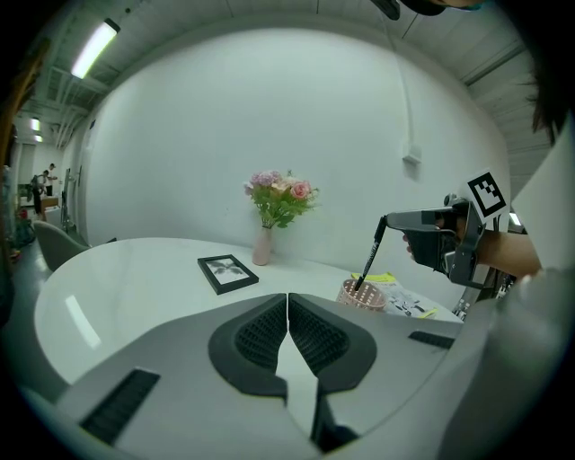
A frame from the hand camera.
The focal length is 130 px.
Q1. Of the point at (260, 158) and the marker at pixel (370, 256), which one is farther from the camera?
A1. The point at (260, 158).

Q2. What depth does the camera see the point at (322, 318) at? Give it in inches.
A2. 2.7 inches.

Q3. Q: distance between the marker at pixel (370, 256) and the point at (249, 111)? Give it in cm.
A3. 71.5 centimetres.

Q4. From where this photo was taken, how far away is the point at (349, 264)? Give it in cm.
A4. 56.2 centimetres.

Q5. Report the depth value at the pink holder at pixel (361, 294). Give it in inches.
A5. 9.5 inches.

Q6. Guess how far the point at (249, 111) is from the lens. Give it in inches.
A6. 19.3 inches.

